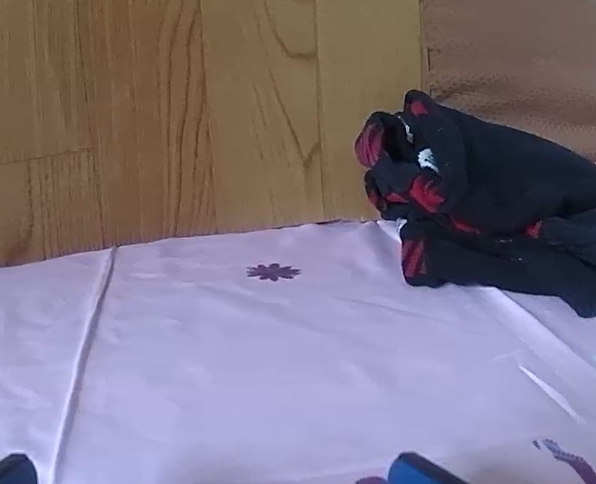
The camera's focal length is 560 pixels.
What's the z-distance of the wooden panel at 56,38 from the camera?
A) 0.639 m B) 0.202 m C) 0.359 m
C
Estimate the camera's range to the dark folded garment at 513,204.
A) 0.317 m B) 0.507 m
A
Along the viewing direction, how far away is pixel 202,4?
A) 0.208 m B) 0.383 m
B
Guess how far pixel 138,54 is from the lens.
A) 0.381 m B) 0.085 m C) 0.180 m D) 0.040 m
A
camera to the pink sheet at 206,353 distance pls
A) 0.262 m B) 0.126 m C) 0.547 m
A
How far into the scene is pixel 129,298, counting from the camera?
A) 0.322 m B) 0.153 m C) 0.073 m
A
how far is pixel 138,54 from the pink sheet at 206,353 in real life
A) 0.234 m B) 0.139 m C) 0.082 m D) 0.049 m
A
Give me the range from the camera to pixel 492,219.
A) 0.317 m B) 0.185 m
A
